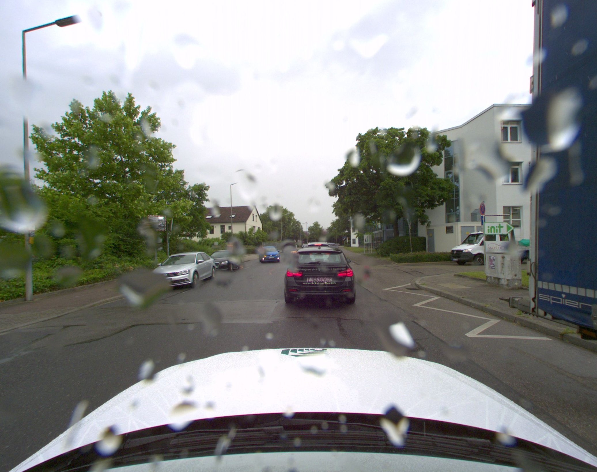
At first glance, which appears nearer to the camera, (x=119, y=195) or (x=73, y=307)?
(x=73, y=307)

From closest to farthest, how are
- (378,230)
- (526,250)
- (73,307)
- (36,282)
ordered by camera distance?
(526,250), (73,307), (36,282), (378,230)

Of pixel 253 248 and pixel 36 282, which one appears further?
pixel 253 248

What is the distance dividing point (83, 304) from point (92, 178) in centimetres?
1329

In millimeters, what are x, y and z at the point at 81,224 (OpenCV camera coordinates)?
(-10577, -524, 13724)

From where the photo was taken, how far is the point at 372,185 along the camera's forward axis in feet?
102

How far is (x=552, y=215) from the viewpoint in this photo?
81.4 inches

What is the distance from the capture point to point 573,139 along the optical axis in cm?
192

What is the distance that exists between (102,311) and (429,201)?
26.6 meters

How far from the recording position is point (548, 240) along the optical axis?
209cm

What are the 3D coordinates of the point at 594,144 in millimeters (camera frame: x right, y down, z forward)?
(1894, -577, 1788)

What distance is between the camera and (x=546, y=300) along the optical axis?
2.09m

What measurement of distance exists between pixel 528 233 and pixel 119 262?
652 inches

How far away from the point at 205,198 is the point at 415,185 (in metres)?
20.3

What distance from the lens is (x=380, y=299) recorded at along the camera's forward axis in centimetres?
758

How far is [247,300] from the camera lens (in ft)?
25.1

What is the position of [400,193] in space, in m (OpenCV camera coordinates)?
(9.06, -3.66, 24.85)

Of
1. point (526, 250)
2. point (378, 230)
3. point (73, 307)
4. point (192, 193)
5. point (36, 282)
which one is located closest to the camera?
point (526, 250)

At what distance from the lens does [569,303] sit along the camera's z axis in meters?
1.88

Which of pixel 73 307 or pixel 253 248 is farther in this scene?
pixel 253 248

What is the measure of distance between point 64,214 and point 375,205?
22831 mm

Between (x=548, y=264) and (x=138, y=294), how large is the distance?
38.2 feet

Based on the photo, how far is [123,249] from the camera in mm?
16137
